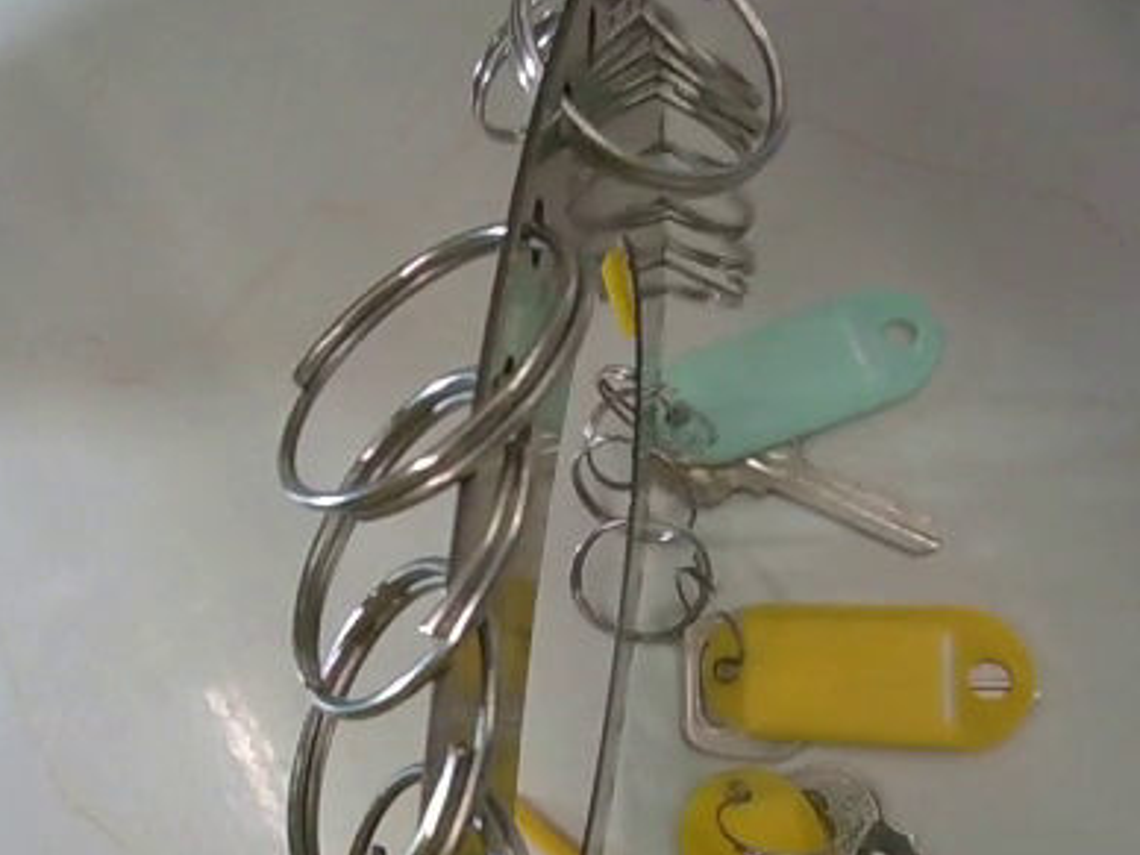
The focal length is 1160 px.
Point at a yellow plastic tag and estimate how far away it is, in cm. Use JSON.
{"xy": [894, 677], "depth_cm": 18.0}
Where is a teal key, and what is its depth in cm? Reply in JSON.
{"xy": [762, 389], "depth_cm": 20.4}
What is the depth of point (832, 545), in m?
0.192
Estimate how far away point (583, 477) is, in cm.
21.1
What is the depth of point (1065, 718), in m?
0.172
